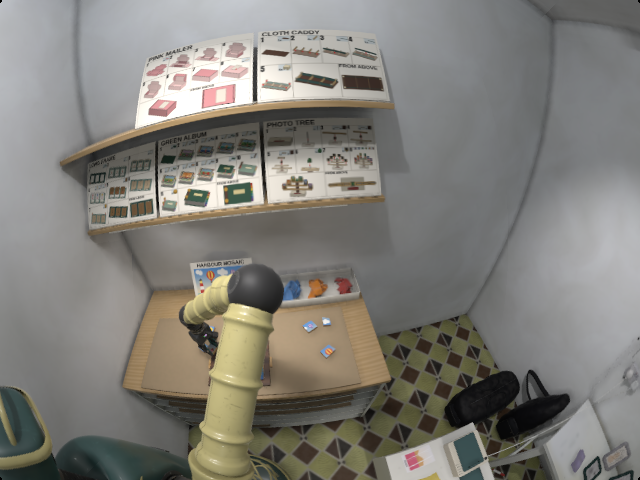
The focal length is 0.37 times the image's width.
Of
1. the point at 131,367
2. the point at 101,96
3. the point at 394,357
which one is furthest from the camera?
the point at 394,357

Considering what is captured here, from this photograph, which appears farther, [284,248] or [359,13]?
[284,248]

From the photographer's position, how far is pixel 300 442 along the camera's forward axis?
119.8 cm

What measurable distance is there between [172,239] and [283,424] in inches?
53.47

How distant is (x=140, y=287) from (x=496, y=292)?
2590mm

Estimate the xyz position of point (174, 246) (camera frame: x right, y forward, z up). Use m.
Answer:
(-0.760, 1.096, -0.034)

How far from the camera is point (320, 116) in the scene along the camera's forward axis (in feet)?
2.817

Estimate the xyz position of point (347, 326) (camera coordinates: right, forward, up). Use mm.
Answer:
(131, 1089, -413)

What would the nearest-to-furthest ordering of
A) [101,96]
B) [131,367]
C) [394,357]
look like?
[101,96], [131,367], [394,357]

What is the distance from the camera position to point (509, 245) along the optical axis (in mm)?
1449

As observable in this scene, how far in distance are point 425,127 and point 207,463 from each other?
1311 mm

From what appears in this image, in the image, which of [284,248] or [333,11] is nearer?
[333,11]

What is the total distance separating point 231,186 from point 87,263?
0.776 metres

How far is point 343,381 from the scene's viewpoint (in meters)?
0.853

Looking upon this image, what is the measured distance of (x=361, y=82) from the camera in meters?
0.636

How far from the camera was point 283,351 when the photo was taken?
0.971 m

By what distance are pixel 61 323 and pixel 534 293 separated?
8.540ft

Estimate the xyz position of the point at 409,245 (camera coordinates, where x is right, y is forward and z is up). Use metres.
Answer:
(0.521, 1.331, -0.032)

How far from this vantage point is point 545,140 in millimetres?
959

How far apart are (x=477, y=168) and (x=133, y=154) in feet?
5.442

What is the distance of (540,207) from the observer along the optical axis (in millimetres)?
1115

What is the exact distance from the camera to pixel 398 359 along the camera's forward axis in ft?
5.608

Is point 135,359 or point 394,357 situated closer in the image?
point 135,359
